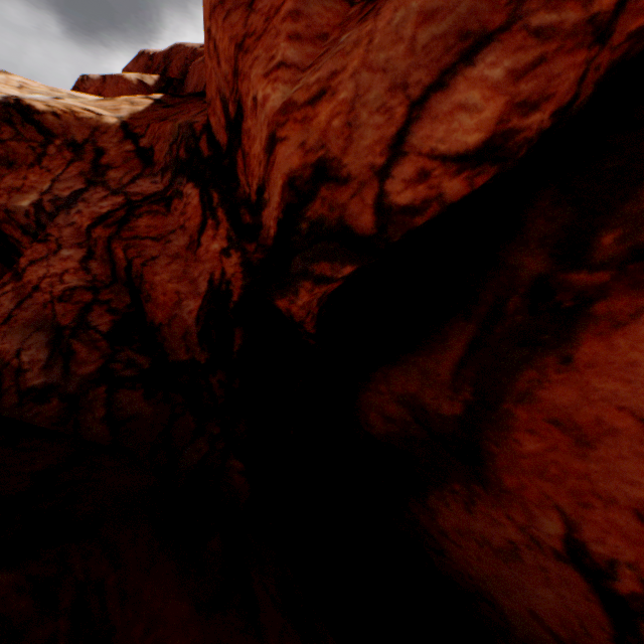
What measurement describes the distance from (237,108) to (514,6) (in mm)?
3265

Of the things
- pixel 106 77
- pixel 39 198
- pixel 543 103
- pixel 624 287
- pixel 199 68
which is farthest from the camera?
pixel 106 77

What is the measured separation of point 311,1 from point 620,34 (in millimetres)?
3131

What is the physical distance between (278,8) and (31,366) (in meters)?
6.36

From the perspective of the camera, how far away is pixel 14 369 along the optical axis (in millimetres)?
5336

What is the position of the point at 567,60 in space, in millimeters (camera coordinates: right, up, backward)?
(2162, 2305, -2842)

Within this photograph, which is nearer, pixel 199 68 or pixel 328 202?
pixel 328 202

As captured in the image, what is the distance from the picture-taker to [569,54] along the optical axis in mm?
2830

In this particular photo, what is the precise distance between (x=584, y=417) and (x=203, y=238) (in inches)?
229

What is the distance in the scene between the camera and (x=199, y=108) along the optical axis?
6.48 meters

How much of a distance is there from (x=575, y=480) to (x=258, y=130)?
5.78 metres

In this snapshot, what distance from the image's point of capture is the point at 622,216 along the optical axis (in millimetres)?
3379

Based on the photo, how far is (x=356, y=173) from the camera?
12.6ft

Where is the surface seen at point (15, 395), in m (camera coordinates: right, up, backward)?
(-4.96, -1.20, -5.21)

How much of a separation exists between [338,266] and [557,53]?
2.85 meters

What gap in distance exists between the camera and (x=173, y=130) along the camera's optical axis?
19.5ft

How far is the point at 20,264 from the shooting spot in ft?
19.1

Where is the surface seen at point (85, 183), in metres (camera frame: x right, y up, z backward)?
(-4.54, 2.65, -6.18)

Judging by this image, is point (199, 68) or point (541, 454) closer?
point (541, 454)

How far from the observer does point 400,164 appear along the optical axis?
368 cm

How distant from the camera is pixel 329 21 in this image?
12.3ft

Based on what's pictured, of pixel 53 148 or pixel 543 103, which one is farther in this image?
pixel 53 148

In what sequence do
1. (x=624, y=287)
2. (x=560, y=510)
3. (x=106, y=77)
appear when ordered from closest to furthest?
(x=624, y=287) → (x=560, y=510) → (x=106, y=77)
